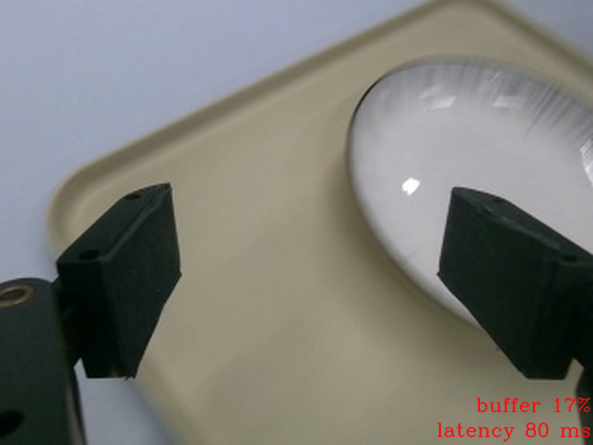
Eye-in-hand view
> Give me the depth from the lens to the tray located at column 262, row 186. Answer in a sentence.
That's 8.6 inches.
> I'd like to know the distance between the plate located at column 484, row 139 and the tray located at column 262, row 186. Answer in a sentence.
I get 5.9 inches.
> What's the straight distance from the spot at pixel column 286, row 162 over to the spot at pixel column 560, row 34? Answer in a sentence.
I'd say 12.0 inches.
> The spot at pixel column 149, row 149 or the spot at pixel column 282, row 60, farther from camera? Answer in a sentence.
The spot at pixel column 282, row 60 is deeper.
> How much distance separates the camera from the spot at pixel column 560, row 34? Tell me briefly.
14.2 inches.
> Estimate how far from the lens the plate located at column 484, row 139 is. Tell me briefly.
About 10.3 inches.
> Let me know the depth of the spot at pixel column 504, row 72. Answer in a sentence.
The spot at pixel column 504, row 72 sits about 10.6 inches away.
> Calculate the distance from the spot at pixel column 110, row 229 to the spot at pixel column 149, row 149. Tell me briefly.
About 5.7 inches, straight-line.
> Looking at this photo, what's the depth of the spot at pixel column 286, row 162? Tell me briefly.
About 9.1 inches from the camera.
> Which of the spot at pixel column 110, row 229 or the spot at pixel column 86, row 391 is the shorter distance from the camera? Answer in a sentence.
The spot at pixel column 110, row 229 is closer.
